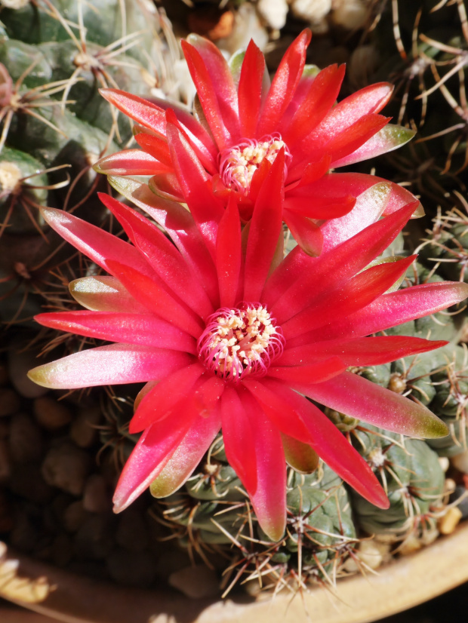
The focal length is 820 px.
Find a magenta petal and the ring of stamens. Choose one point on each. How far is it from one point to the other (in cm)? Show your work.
Magenta petal: at (109, 366), depth: about 10.7 cm
Ring of stamens: at (240, 342), depth: about 12.0 cm
Difference in the image plane: about 1.7 cm
Depth difference = 12.0 - 10.7 = 1.3 cm
Straight-line distance = sqrt(difference in the image plane^2 + depth difference^2) = sqrt(1.7^2 + 1.3^2) = 2.1 cm
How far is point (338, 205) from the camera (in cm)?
10.8
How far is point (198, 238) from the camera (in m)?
0.117
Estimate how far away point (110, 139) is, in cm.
13.8
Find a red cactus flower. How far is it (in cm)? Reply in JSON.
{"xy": [261, 136], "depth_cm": 12.5}
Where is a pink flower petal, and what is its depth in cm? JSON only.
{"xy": [359, 351], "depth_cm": 10.8}
